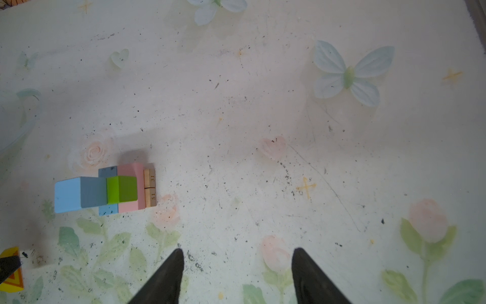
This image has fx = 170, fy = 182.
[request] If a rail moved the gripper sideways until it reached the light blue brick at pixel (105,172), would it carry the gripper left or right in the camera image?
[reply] left
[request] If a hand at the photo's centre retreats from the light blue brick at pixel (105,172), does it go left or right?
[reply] right
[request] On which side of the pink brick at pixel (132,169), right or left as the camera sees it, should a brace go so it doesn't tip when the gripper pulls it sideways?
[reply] right
